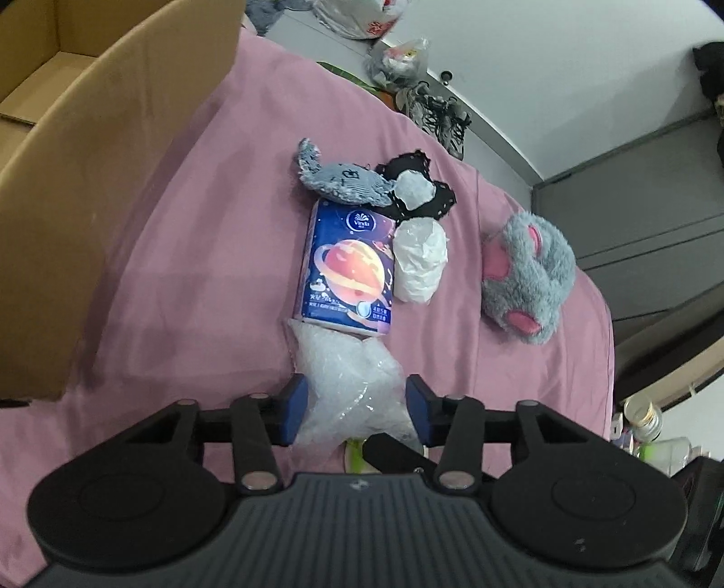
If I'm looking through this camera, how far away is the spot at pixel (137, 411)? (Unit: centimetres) approx. 12.2cm
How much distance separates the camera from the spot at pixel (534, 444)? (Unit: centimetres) approx. 6.9cm
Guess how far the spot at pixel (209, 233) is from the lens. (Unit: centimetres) approx. 16.1cm
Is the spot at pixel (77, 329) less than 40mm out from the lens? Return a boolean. false
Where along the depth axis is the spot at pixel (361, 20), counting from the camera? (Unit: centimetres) approx. 81.0cm
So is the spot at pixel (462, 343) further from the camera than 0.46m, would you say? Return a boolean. false
